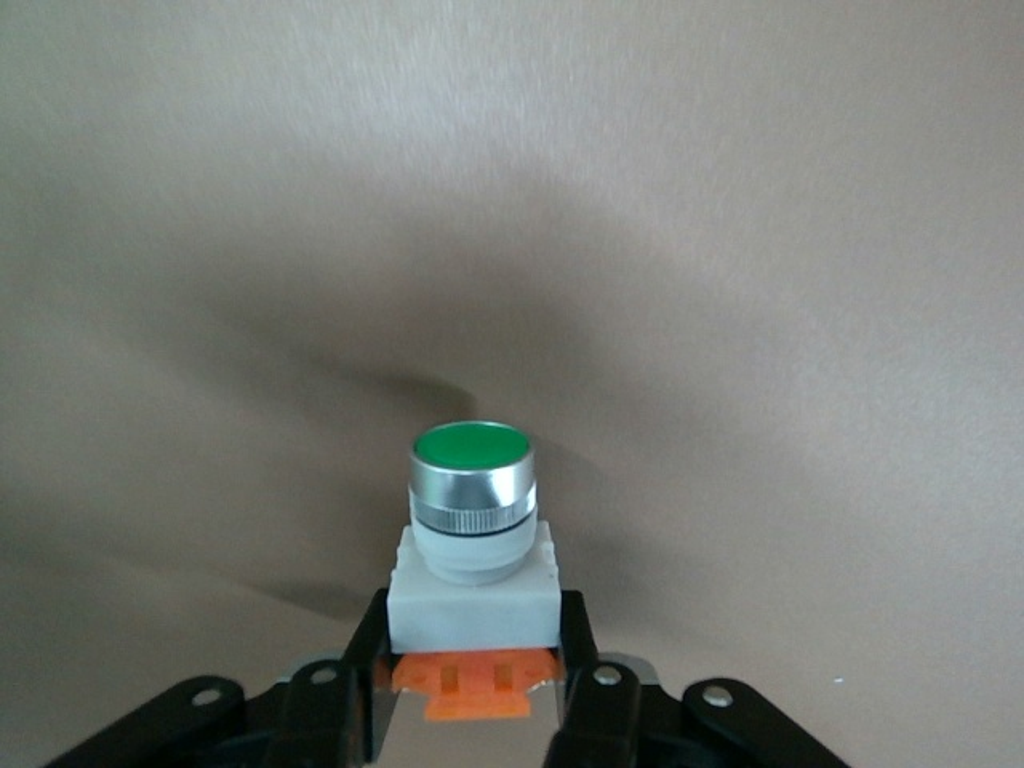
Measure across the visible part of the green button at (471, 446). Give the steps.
Physical size ≈ 2.4 cm
Endpoints: (415, 446), (528, 446)
Size in pixels = 528 − 415 = 113 px
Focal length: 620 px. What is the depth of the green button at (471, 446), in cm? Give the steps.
Distance = focal length × physical size ÷ size in pixels = 620 × 2.4 ÷ 113 = 13.2 cm
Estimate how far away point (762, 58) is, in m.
0.129
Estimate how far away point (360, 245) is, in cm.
13.2
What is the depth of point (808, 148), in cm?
13.6
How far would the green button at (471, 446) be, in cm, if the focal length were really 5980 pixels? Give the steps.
Distance = focal length × physical size ÷ size in pixels = 5980 × 2.4 ÷ 113 = 127.0 cm
